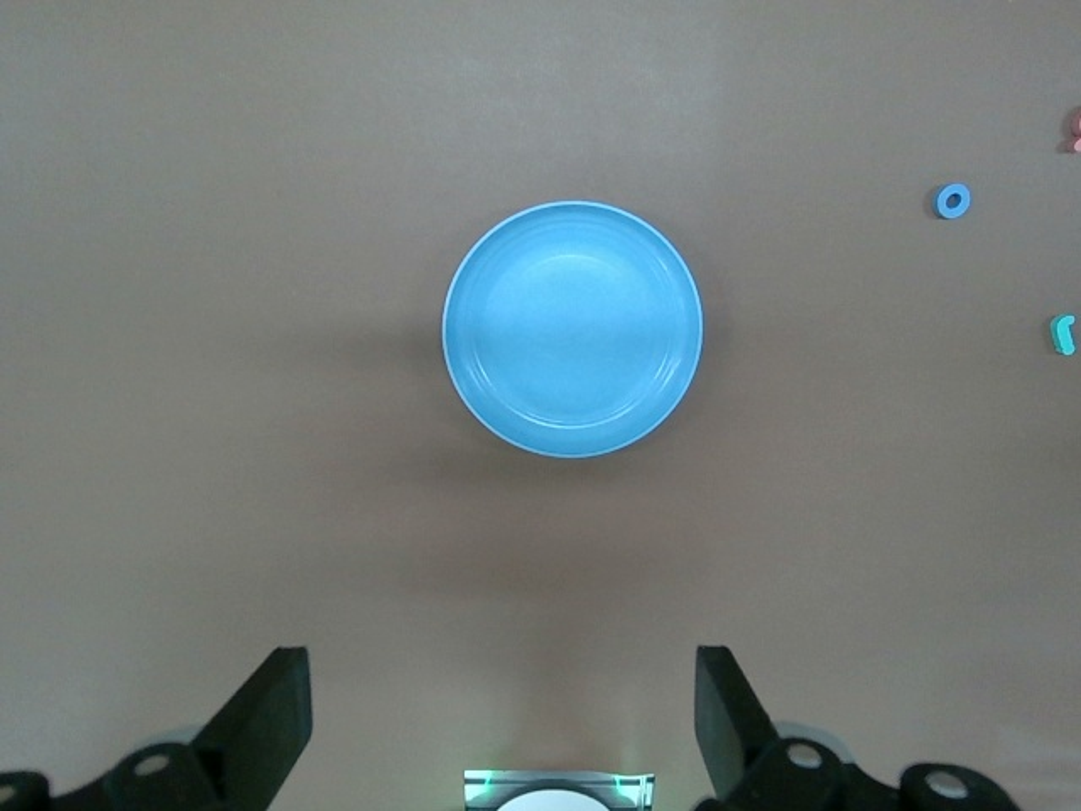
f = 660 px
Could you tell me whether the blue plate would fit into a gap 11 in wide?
yes

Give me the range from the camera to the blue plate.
I'd estimate 20.0 in.

